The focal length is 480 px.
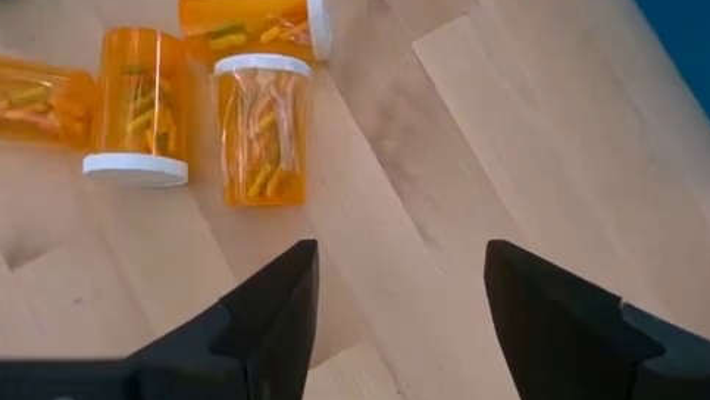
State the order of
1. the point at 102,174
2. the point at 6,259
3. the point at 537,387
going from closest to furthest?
1. the point at 537,387
2. the point at 102,174
3. the point at 6,259

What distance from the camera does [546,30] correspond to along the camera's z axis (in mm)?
262

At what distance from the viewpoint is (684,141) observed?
26.2 cm

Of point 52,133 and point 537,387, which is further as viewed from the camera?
point 52,133

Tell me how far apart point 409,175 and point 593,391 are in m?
0.186

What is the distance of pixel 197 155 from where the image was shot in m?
0.242

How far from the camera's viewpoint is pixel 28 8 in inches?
9.53

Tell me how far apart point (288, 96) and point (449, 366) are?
0.507ft

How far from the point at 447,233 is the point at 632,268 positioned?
10.2 centimetres

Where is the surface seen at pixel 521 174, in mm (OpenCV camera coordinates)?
(88, -14, 254)

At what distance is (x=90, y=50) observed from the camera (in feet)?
0.796

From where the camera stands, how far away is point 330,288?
24.1 cm

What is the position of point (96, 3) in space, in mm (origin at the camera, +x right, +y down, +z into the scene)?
(-136, -103, 245)

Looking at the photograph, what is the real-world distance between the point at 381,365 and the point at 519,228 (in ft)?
0.329

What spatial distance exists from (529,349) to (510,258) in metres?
0.018

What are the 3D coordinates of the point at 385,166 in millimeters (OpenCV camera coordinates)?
(16, -17, 249)

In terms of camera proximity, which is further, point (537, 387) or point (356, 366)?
point (356, 366)

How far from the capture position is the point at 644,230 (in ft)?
0.840

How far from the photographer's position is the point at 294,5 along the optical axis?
215mm

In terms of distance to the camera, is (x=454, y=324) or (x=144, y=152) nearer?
(x=144, y=152)

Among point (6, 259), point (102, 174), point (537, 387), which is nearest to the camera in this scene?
point (537, 387)

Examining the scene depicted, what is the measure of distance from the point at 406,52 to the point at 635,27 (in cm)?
13.3

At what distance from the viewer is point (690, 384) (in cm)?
5.0
